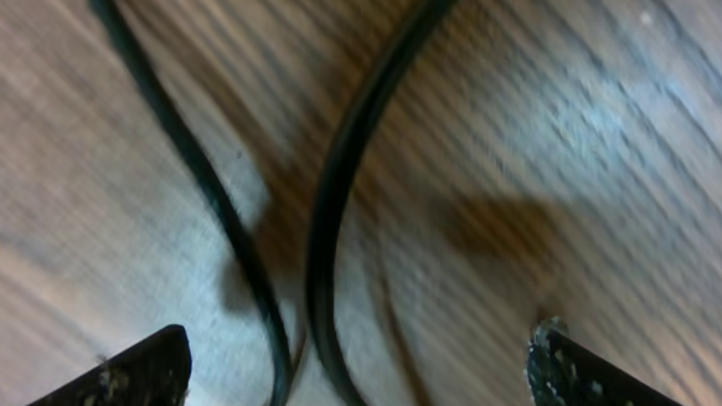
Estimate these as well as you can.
The estimated depth of the point at x=267, y=231 from the camera is 9.7 centimetres.
Depth comparison of the point at x=579, y=45 and the point at x=201, y=267: the farther is the point at x=201, y=267.
In this image, the depth of the point at x=458, y=200 is roughly 8.7 centimetres.
The camera sees the point at x=654, y=303 at a depth of 8.8 centimetres.
The depth of the point at x=571, y=135 is 7.9 centimetres.
